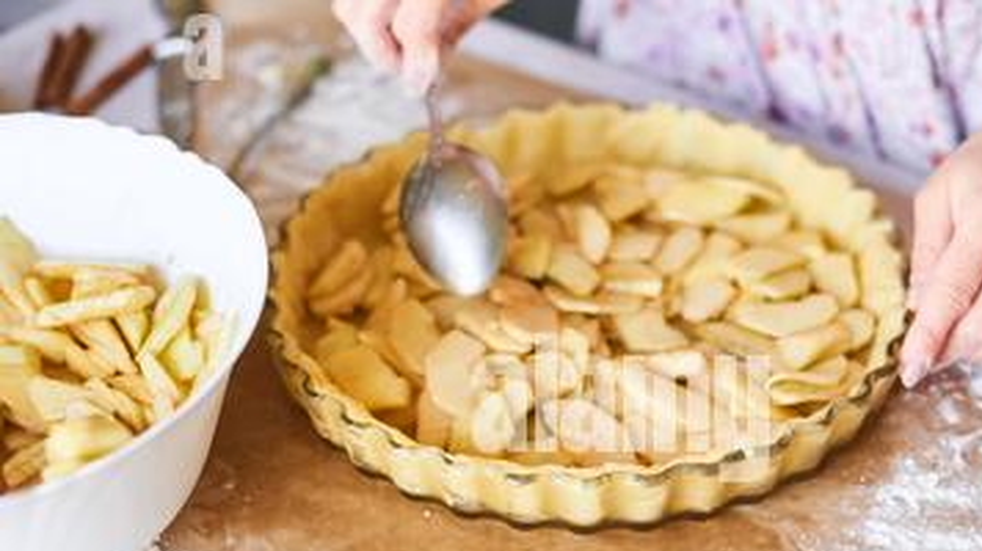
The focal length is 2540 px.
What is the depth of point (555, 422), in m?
1.043
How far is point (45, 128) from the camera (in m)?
1.056
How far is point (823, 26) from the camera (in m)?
1.230
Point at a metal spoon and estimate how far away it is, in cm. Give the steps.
Position in the image: (456, 213)
Edge pixels: (431, 86), (473, 296)
Size in pixels = sqrt((473 - 431)**2 + (296 - 86)**2) = 214 px
True size ~ 9.3 cm
Depth = focal length * true size / size in pixels = 2540 * 9.3 / 214 = 110.4 cm
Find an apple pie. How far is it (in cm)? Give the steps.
Position in the image: (599, 320)
Edge pixels: (279, 342), (903, 298)
Size in pixels = sqrt((903 - 279)**2 + (342 - 298)**2) = 626 px
True size ~ 26.9 cm
Depth = focal length * true size / size in pixels = 2540 * 26.9 / 626 = 109.1 cm
